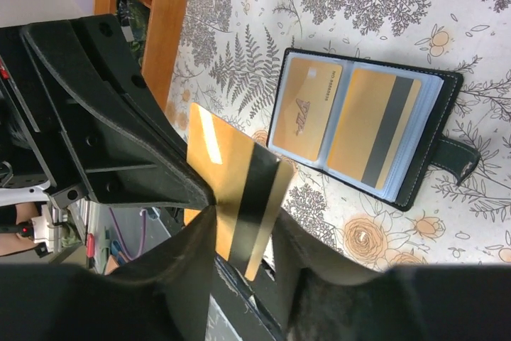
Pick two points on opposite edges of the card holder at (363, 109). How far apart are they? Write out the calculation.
Real size ≈ 16.7 cm
Opposite edges: (272, 118), (471, 148)
Size in pixels = √((471 − 272)² + (148 − 118)²) = 201 px
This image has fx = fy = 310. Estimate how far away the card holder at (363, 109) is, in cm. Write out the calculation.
Depth = focal length × real size ÷ size in pixels = 310 × 16.7 ÷ 201 = 25.8 cm
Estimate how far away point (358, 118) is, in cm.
24.9
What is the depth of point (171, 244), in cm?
9.4
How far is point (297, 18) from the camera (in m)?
0.297
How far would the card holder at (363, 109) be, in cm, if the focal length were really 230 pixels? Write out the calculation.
Depth = focal length × real size ÷ size in pixels = 230 × 16.7 ÷ 201 = 19.1 cm
